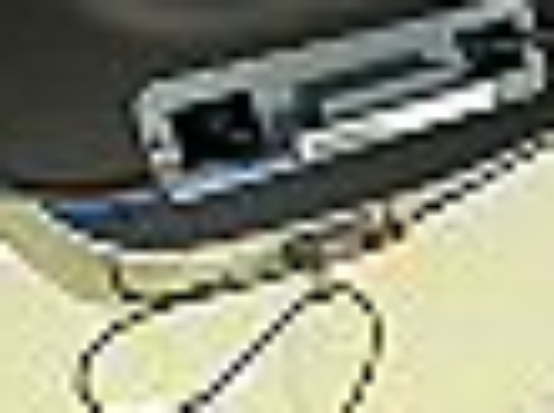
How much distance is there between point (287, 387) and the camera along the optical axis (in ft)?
2.865

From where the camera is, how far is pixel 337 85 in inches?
17.92

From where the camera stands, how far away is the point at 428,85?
1.451 feet

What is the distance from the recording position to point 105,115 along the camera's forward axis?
42.2cm

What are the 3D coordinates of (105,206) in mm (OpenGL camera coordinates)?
(-71, -1, -418)

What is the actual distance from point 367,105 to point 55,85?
0.134 meters

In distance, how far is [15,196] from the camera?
412 mm

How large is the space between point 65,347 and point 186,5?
45.7cm

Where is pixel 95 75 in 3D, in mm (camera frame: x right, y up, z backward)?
(-75, 55, -421)

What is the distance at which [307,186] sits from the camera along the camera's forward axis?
451 mm

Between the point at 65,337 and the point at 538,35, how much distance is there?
0.491m

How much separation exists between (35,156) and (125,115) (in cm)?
4.1

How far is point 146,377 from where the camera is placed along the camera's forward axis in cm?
82.8

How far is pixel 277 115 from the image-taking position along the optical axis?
0.445 meters

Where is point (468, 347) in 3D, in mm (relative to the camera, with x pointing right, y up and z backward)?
(199, -148, -935)

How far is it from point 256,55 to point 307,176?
0.061m

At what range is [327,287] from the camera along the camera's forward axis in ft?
2.874
